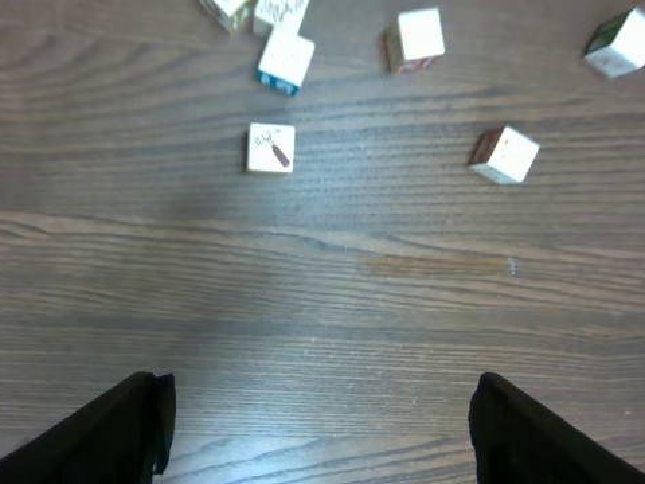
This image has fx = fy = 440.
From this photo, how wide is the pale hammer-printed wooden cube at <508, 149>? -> 1.6 in
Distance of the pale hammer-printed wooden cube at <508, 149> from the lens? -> 12.3 in
